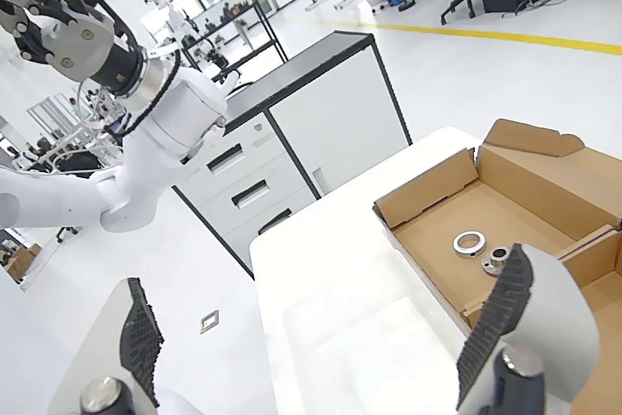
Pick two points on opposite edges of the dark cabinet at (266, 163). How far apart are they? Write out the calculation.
Physical size ~ 71.4 cm
Edges: (200, 217), (385, 69)
Apparent size = sqrt((385 - 200)**2 + (217 - 69)**2) = 237 px
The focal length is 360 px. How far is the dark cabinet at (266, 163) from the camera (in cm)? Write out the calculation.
Depth = focal length * physical size / apparent size = 360 * 71.4 / 237 = 108.5 cm
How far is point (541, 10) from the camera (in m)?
2.787
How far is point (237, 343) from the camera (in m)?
1.642
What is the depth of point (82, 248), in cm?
376.1
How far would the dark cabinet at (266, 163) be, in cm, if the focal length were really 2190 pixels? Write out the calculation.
Depth = focal length * physical size / apparent size = 2190 * 71.4 / 237 = 659.8 cm
